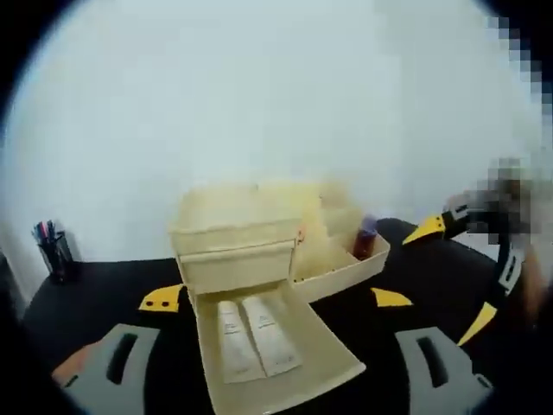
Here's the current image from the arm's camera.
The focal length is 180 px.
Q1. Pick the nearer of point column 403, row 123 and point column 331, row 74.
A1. point column 331, row 74

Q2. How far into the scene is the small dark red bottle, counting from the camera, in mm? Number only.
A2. 309

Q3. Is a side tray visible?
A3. Yep.

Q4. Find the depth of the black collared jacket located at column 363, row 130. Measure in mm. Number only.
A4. No black collared jacket visible.

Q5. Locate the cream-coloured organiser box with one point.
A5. column 251, row 229

